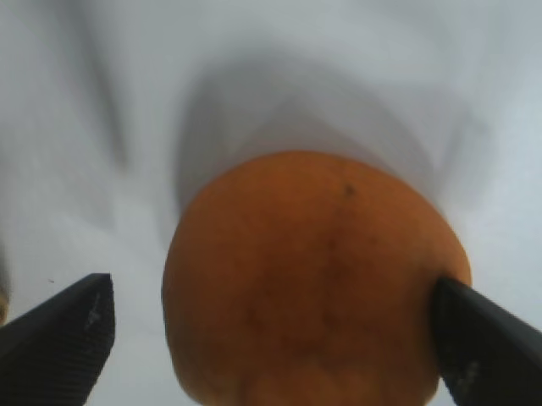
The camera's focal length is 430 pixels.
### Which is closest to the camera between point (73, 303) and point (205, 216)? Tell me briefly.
That would be point (73, 303).

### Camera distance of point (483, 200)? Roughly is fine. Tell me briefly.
Close to 13 centimetres.

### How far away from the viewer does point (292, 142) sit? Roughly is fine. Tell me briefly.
Approximately 13 centimetres.

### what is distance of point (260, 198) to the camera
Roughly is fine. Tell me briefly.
Point (260, 198) sits about 12 centimetres away.

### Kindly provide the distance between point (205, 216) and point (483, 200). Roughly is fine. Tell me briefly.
8 centimetres

